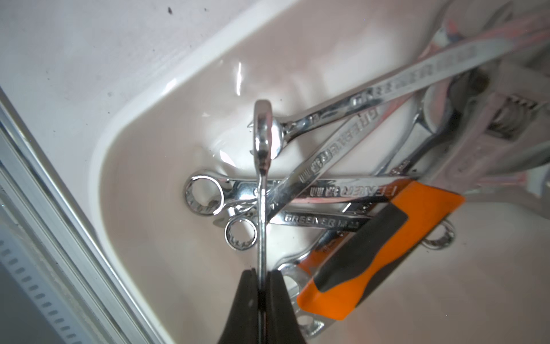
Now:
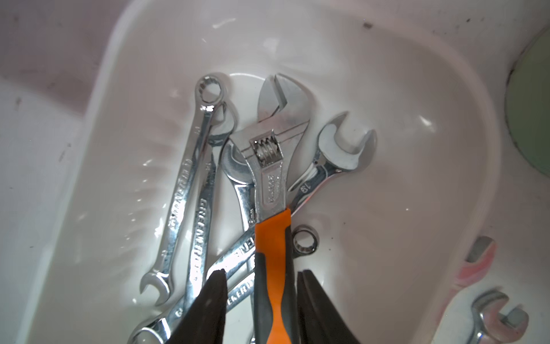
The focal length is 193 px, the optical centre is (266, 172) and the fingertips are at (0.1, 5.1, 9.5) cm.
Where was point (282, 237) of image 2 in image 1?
[437, 217]
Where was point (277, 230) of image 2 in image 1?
[436, 206]
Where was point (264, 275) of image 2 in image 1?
[389, 234]
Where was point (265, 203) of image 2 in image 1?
[449, 171]
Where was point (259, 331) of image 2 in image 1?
[334, 273]
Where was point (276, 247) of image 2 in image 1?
[423, 221]
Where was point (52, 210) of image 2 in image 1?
out of view
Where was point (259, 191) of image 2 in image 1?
[456, 153]
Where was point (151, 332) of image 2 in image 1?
[217, 185]
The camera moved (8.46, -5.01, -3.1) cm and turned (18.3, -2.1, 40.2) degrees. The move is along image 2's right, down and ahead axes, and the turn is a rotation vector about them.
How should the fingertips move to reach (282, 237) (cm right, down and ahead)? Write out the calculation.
Same point in image 1: (437, 217)
Lens distortion: small
Without the rotation = (437, 217) rotated by (-18.3, 2.1, -40.2) degrees = (463, 147)
Parallax in x = 463 - 282 = 181 px
Pixels from centre = 463 - 266 = 197 px
Depth = (focal length * move right - pixels from centre * move ahead) / parallax = (193 * 8.46 - 197 * (-3.1)) / 181 = (1632.78 - (-610.7)) / 181 = 2243.48 / 181 = 12.4 cm
Right of the camera ~ 1.1 cm
Down from the camera ~ 3.9 cm
From the fingertips = (right, down, depth) - fingertips = (1.1, 3.9, 12.4) - (0.1, 5.1, 9.5) = (1.0, -1.2, 2.9) cm
Between the fingers? no
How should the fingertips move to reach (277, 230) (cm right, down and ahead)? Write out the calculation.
Same point in image 1: (436, 206)
Lens distortion: small
Without the rotation = (436, 206) rotated by (-18.3, 2.1, -40.2) degrees = (451, 140)
Parallax in x = 451 - 277 = 174 px
Pixels from centre = 451 - 266 = 185 px
Depth = (focal length * move right - pixels from centre * move ahead) / parallax = (193 * 8.46 - 185 * (-3.1)) / 174 = (1632.78 - (-573.5)) / 174 = 2206.28 / 174 = 12.7 cm
Right of the camera ~ 0.7 cm
Down from the camera ~ 3.5 cm
From the fingertips = (right, down, depth) - fingertips = (0.7, 3.5, 12.7) - (0.1, 5.1, 9.5) = (0.6, -1.6, 3.2) cm
Between the fingers? no
